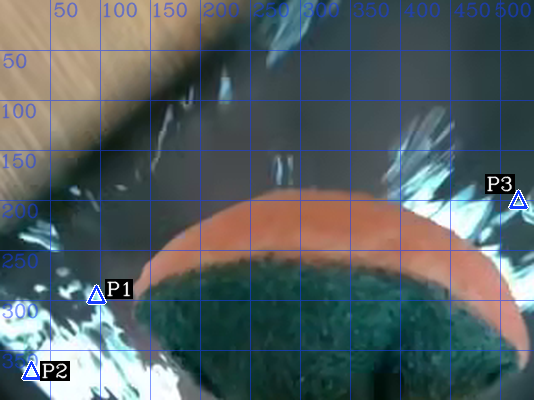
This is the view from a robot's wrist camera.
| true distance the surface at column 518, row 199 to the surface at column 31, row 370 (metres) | 0.198 |
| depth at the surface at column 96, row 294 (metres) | 0.215 |
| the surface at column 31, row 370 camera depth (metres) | 0.219 |
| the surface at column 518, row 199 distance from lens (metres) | 0.196 |
